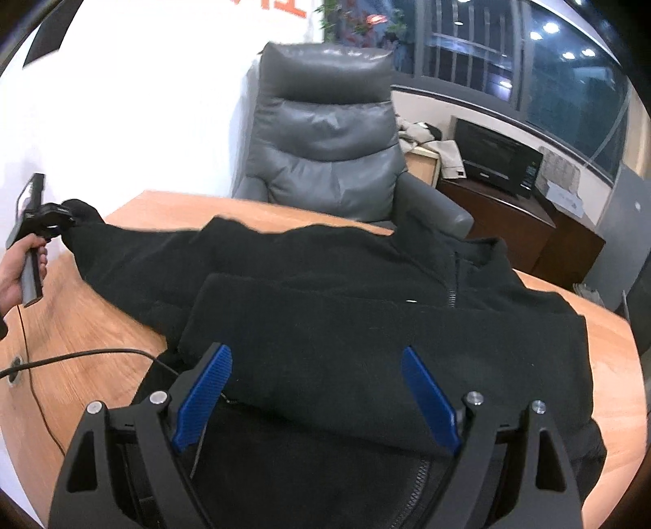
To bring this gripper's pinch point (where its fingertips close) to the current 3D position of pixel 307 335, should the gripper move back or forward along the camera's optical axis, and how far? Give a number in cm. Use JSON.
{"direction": "forward", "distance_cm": 8.1}

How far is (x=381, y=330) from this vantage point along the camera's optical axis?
0.217 meters

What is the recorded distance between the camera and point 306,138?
0.806 m

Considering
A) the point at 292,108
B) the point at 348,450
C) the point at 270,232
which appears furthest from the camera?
the point at 292,108

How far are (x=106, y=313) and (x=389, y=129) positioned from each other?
1.039 metres

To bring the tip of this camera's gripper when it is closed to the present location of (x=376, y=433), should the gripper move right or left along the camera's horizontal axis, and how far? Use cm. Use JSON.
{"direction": "right", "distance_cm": 4.1}

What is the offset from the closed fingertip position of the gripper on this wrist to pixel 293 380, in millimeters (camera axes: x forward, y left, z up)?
(51, 18, -44)

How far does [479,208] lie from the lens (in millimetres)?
1005

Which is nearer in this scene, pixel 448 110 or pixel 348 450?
pixel 348 450

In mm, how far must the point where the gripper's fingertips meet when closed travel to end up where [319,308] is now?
101

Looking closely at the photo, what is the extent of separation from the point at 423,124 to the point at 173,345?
1329 mm

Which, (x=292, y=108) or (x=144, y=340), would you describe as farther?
(x=292, y=108)

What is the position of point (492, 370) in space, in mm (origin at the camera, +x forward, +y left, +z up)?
(183, -167, -90)

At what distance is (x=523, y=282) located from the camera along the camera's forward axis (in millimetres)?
299

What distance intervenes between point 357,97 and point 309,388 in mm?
957

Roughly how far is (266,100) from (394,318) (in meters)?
0.904

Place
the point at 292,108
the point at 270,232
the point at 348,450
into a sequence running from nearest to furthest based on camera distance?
the point at 348,450 → the point at 270,232 → the point at 292,108

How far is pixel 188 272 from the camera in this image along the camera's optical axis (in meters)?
0.291

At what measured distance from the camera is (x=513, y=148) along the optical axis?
0.860 m

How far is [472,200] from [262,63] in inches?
43.21

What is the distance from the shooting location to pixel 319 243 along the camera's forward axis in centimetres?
32.3

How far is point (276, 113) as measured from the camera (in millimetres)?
763

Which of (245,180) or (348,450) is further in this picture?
(245,180)

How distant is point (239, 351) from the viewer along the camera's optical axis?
19.4 cm

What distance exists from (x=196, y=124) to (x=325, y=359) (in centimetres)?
86.6

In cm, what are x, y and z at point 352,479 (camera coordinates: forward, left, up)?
(13.0, -2.5, -14.2)

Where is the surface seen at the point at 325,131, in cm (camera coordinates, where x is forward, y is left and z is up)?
(80.1, -3.1, 51.6)
